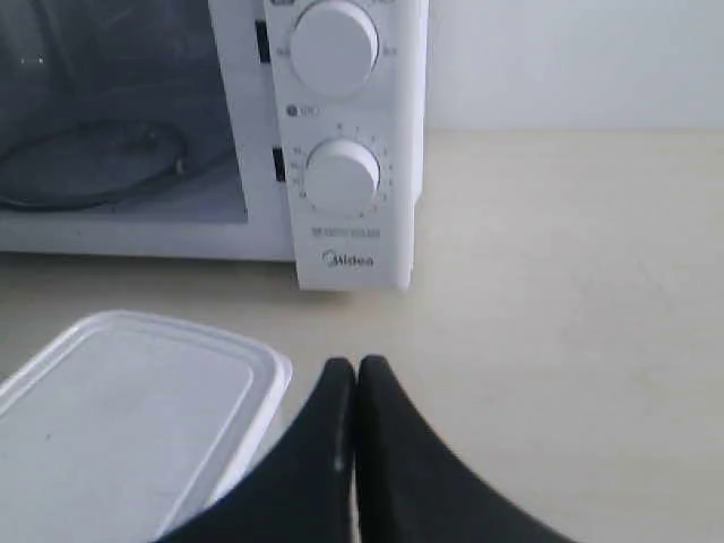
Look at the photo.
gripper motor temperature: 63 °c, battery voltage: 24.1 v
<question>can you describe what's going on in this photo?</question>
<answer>a white midea microwave with two round knobs sits on a beige surface against a pale wall. a light grey tray or lid with a raised rim lies in front of it on the left. the dark fingers of the gripper poke in from the bottom of the view.</answer>
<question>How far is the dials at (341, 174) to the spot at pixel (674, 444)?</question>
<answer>~9.4 in</answer>
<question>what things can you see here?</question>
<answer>a microwave, a light grey tray or lid, a beige surface and the dark gripper fingers.</answer>
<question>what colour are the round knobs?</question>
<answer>white</answer>
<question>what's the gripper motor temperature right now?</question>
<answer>63 °c</answer>
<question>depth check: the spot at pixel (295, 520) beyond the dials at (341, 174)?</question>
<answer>no</answer>
